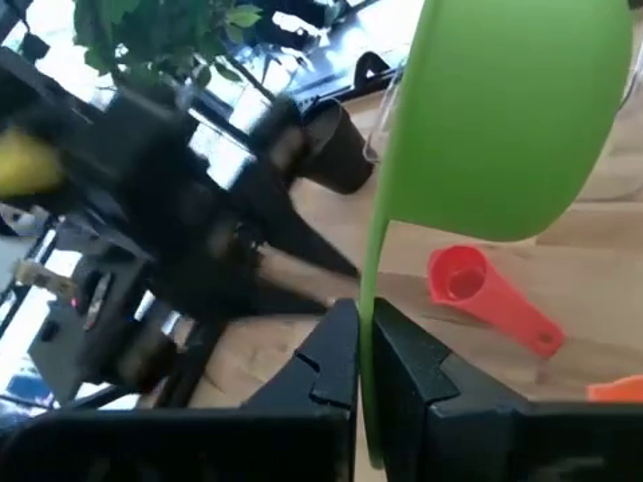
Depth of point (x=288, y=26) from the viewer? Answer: Its depth is about 332.9 cm.
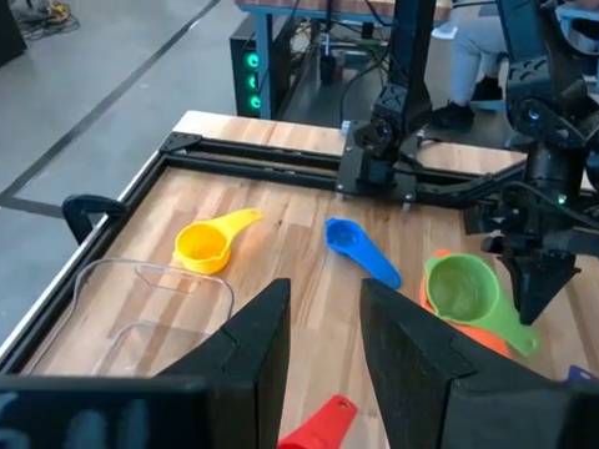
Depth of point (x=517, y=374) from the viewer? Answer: Its depth is about 6.0 cm.
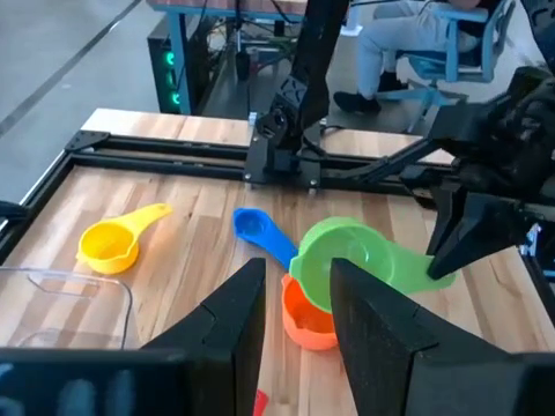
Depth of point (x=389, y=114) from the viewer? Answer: Its depth is about 244.2 cm.
